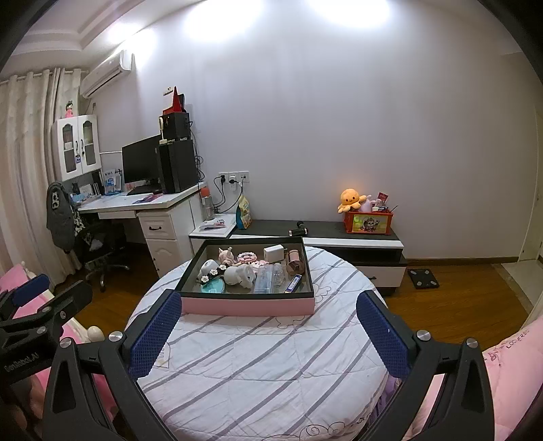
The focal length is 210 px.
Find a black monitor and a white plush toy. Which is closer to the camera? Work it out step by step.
Black monitor: at (140, 166), depth ~ 151.0 cm
White plush toy: at (210, 264), depth ~ 47.0 cm
Comparison: 47.0 < 151.0
Answer: white plush toy
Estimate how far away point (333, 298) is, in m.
0.420
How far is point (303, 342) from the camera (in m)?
0.326
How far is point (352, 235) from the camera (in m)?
1.329
